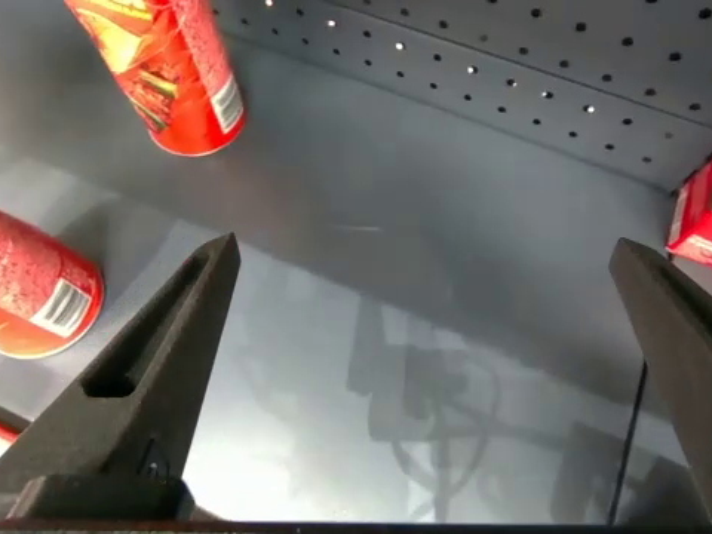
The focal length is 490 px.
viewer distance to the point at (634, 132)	28 cm
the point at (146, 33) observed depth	25 cm
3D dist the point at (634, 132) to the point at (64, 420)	31 cm
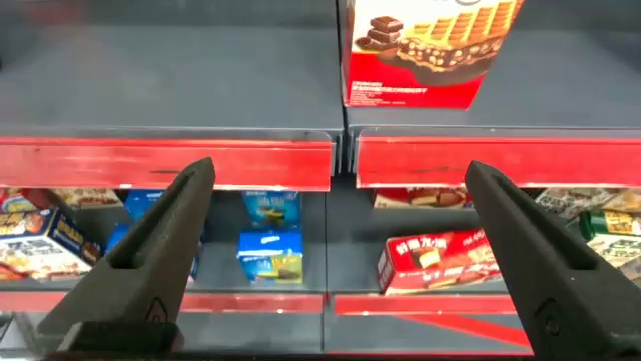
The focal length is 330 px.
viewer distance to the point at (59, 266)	55 cm
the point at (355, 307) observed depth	60 cm
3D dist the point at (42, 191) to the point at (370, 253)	63 cm
